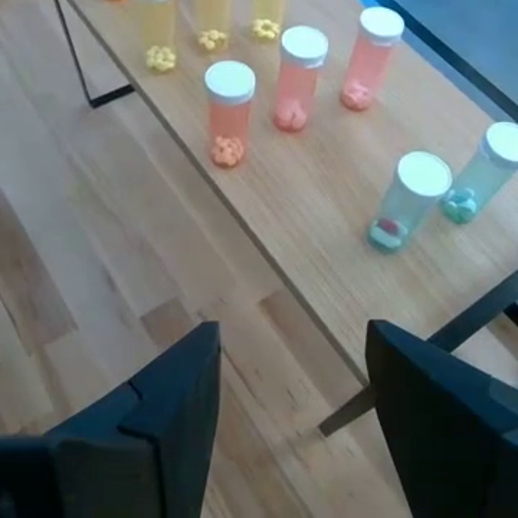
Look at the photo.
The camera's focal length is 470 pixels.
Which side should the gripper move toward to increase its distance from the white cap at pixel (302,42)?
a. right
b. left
b.
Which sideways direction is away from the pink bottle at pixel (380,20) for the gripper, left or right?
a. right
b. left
b.
